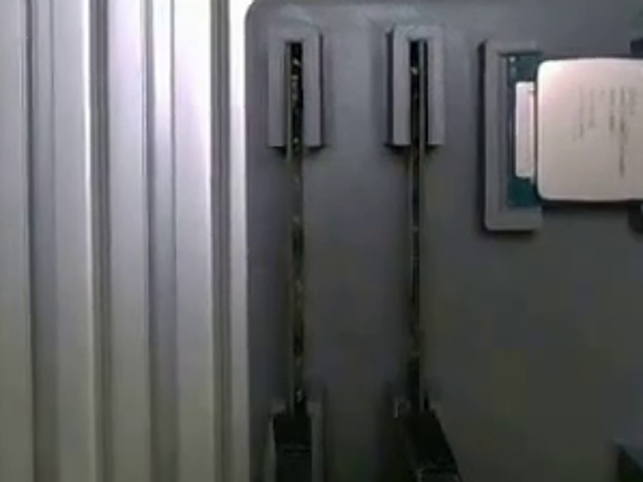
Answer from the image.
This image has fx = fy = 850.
Question: What distance separates the processor located at x=601, y=130 from the camera?
Answer: 250 millimetres

Question: Depth estimate for the surface at x=510, y=136, please.
Answer: 254 millimetres

Question: So how far away from us is the surface at x=11, y=235 in this picture?
Answer: 278 millimetres

Question: how far away is the processor located at x=601, y=130 from the surface at x=510, y=136
Answer: 26 millimetres

Question: Tell me how far into the scene the surface at x=388, y=349 sits, measured from the camera.
Answer: 270 millimetres

Question: The surface at x=592, y=349 is how far from the camera?
Answer: 269 millimetres

